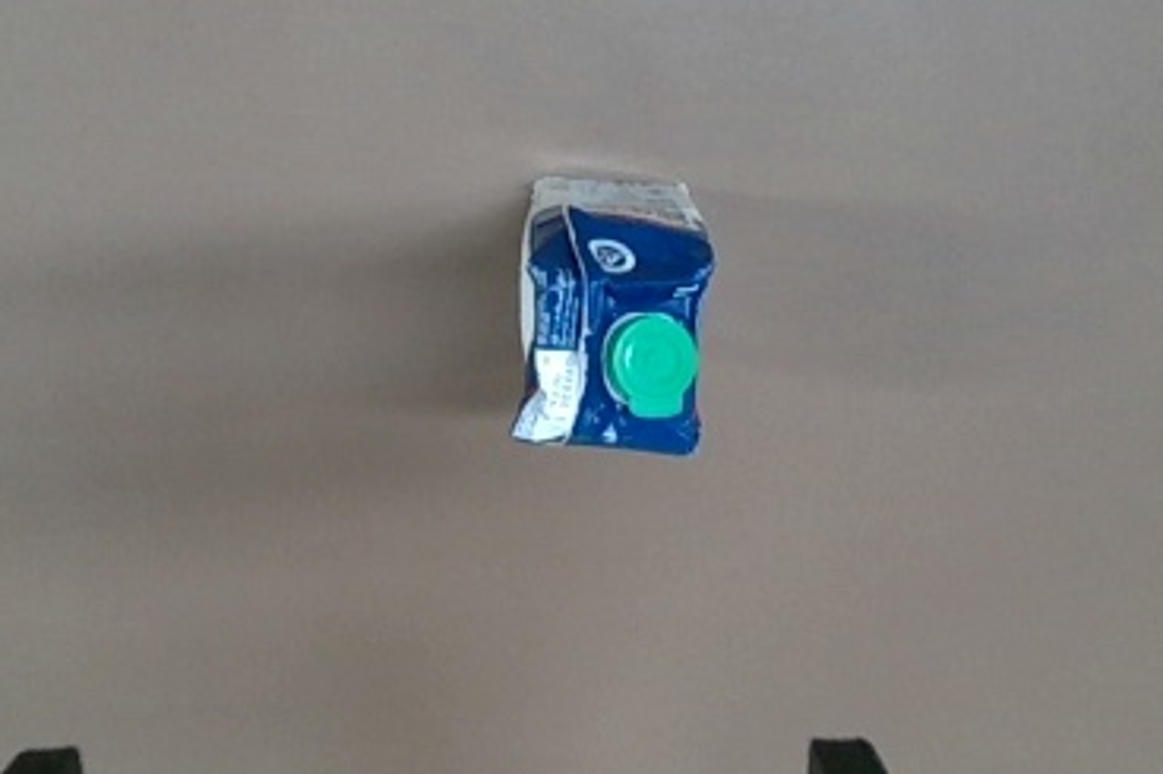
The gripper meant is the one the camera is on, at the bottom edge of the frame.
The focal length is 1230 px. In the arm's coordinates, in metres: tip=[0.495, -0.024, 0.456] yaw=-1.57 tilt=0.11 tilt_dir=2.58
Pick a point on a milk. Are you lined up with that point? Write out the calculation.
Milk: at (614, 358)
Spot straight below the gripper: (534, 332)
Error right in the image ≈ 0.028 m
Error up in the image ≈ -0.009 m
Image right, in the arm's axes = (cos(yaw), sin(yaw)) = (cos(-1.57), sin(-1.57)) = (0.001, -1.000)
Image up, in the arm's axes = (-sin(yaw), cos(yaw)) = (1.000, 0.001)
Move = error right × image right + error up × image up = 0.028 × (0.001, -1.000) + (-0.009) × (1.000, 0.001) = (-0.009, -0.028) m
Goal = tip + move = (0.495, -0.024) + (-0.009, -0.028) = (0.486, -0.052) m
Length of the move = √((-0.009)² + (-0.028)²) = 0.029 m
Lined up (within 0.02 m)? 0.029 ≥ 0.02, so no
